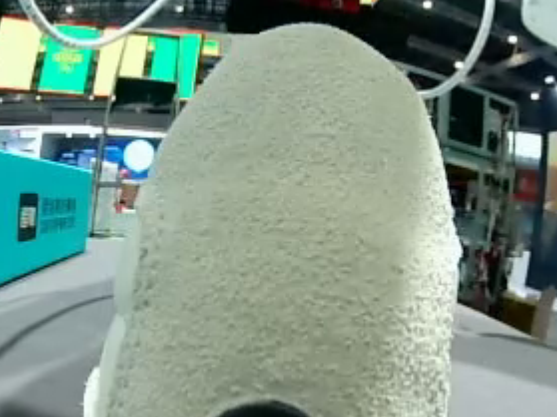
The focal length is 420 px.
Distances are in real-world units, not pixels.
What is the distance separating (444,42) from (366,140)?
620.8 centimetres

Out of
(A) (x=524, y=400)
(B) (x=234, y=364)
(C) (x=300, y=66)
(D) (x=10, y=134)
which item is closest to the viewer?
(B) (x=234, y=364)

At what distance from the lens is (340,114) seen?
0.08 meters

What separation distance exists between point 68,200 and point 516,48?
609.3cm

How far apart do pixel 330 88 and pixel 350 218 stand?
0.095 feet

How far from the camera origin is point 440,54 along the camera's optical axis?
213.17 inches

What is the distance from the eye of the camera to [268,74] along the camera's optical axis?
0.09 meters

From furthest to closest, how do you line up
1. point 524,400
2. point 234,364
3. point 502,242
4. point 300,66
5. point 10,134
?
point 10,134
point 502,242
point 524,400
point 300,66
point 234,364

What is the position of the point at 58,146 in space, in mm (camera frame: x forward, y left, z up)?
(5195, 2934, 974)

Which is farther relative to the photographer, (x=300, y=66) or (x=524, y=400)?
(x=524, y=400)

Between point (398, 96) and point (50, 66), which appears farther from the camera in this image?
point (50, 66)

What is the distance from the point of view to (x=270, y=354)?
6.5cm

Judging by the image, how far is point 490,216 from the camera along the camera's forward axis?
2.74 m

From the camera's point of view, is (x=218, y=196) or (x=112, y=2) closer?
(x=218, y=196)

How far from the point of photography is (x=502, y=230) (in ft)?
8.95

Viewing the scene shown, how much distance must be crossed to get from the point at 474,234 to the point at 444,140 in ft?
2.26

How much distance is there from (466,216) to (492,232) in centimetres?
23.2

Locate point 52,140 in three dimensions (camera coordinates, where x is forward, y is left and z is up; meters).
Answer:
(5.170, 3.019, 1.067)

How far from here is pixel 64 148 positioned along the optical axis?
5.22 meters

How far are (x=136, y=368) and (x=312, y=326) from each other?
3.1cm

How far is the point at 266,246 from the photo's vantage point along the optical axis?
0.07 metres

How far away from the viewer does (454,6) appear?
16.871 ft

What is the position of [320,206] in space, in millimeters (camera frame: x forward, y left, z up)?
(75, -7, 0)
